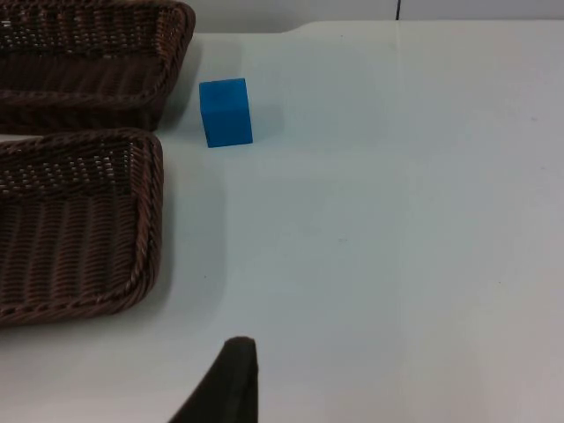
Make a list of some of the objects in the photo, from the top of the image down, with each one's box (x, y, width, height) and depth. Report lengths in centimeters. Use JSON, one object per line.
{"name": "brown wicker basket", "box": [0, 0, 195, 134], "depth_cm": 65.7}
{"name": "blue cube", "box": [199, 78, 54, 70], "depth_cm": 54.2}
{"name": "brown wicker basket", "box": [0, 130, 163, 195], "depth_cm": 50.6}

